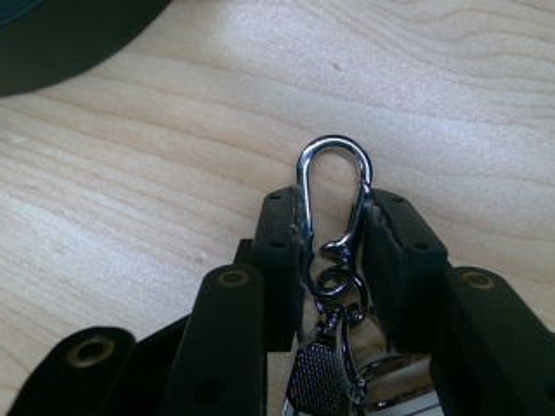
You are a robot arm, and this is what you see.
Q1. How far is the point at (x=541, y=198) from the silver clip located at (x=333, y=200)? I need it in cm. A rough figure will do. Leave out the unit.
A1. 6

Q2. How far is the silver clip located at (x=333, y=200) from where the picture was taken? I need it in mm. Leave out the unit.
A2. 107

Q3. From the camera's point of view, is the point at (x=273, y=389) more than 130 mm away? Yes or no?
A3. No.

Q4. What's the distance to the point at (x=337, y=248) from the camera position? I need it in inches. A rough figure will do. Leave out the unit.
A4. 4

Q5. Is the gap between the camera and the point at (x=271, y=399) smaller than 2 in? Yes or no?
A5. No.

